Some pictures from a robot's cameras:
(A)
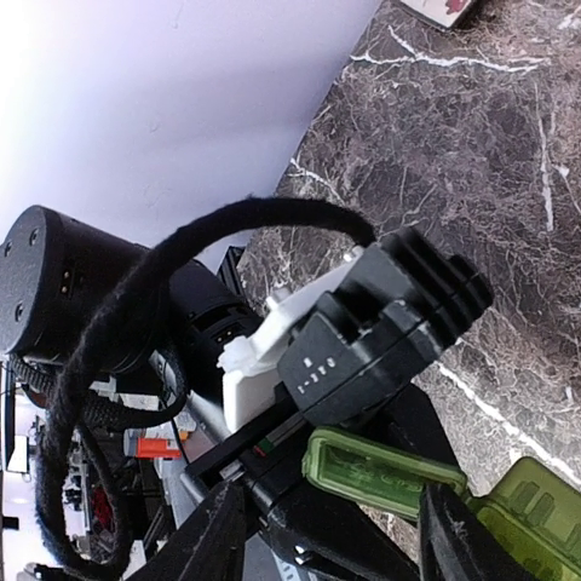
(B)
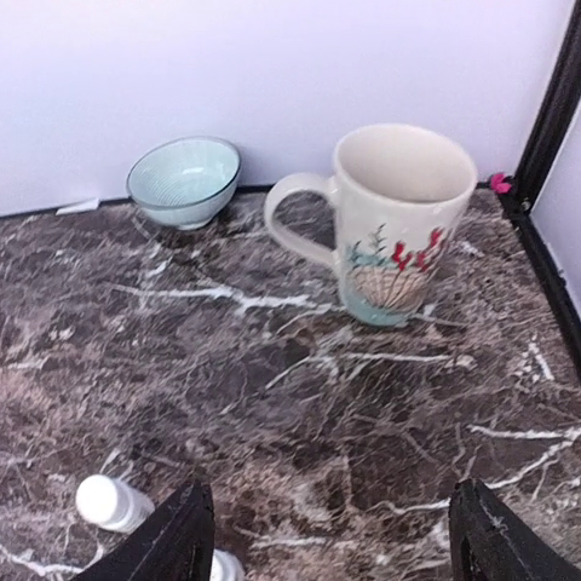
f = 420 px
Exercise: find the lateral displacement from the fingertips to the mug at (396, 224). 38 mm right
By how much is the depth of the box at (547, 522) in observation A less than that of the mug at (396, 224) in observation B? 164 mm
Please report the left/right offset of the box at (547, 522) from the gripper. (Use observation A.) 49 mm right
